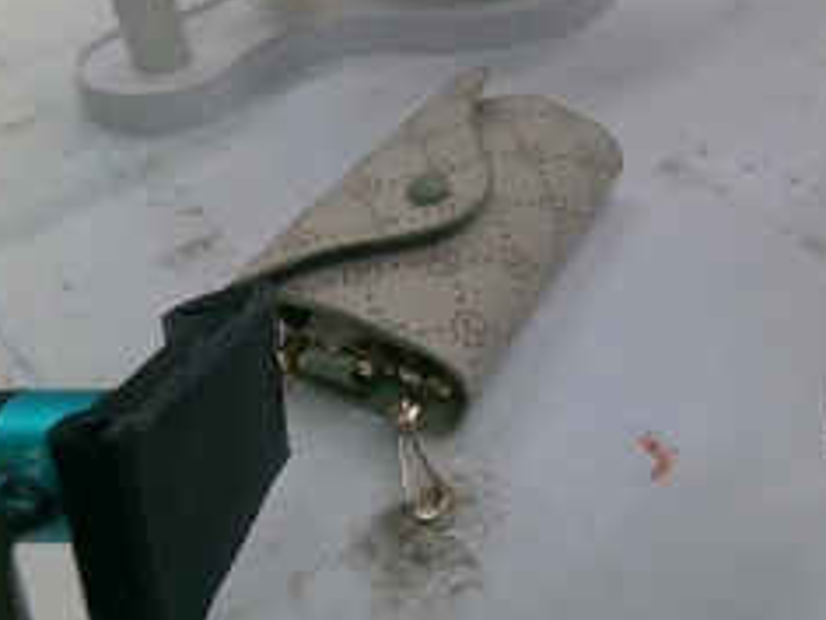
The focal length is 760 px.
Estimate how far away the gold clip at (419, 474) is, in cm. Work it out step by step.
Actual span ≈ 2.5 cm
Edges: (394, 407), (435, 515)
Apparent span = sqrt((435 - 394)^2 + (515 - 407)^2) = 116 px
Distance = focal length * actual span / apparent span = 760 * 2.5 / 116 = 16.4 cm
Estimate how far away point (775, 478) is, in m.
0.167
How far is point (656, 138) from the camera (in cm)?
25.7
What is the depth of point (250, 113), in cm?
26.4
